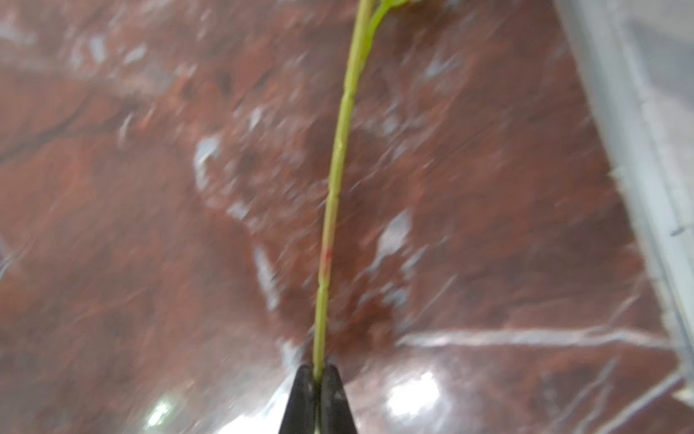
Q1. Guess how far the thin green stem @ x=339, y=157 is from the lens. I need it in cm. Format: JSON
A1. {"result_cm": 8.5}

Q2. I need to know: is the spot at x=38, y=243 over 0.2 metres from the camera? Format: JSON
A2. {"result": false}

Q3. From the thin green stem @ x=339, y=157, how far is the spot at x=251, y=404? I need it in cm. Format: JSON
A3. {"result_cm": 8.5}

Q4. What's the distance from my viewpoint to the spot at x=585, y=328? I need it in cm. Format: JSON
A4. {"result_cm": 9.7}

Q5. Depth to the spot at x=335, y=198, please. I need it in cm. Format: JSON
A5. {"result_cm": 8.7}

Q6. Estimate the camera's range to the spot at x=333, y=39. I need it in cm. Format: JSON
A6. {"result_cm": 8.0}

